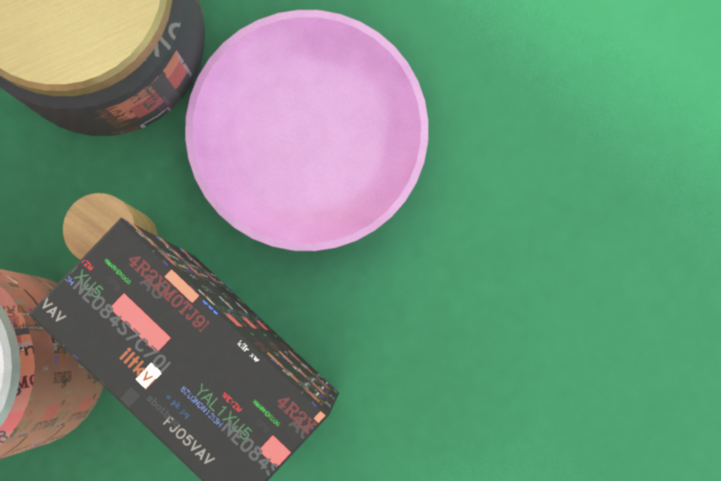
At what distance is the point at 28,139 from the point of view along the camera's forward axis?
58.7 cm

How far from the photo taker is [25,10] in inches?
19.50

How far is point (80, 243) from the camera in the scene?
0.52m

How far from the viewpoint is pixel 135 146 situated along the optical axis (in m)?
0.59

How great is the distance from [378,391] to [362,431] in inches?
0.71

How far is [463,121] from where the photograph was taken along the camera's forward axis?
1.927 feet

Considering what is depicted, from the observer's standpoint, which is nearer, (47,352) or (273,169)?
(47,352)

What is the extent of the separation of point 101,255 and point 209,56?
0.20 meters

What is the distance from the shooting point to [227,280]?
1.911 ft

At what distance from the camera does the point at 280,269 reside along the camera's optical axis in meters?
0.58

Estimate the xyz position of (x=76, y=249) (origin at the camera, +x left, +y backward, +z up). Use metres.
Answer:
(0.107, -0.521, -0.003)

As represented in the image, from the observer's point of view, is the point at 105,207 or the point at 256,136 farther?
the point at 256,136

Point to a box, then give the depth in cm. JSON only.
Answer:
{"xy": [185, 356], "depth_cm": 40.0}

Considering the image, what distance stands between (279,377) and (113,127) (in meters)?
0.20

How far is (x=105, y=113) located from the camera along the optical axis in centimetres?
53.2

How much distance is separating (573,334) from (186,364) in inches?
9.01

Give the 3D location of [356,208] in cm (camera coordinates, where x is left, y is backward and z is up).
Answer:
(0.2, -57.6, 1.3)

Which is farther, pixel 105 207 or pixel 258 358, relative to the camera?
pixel 105 207
